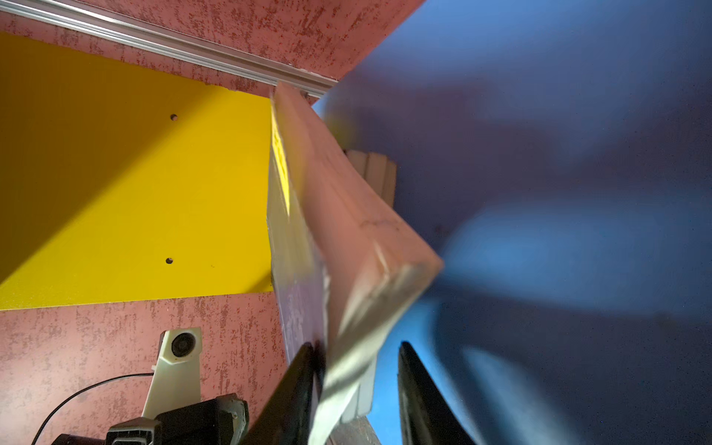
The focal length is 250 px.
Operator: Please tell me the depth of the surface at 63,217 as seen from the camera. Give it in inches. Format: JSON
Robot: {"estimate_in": 8.2}
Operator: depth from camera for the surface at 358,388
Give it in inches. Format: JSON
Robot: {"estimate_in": 5.1}
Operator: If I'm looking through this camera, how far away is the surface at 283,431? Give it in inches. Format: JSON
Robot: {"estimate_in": 2.3}
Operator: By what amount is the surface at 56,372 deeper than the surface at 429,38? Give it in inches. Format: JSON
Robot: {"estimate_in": 13.1}
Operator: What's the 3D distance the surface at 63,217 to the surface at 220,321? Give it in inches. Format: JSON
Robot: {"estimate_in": 15.8}
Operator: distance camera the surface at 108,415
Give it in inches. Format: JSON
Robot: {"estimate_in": 18.7}
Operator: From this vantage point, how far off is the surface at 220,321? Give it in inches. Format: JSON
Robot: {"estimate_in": 21.5}
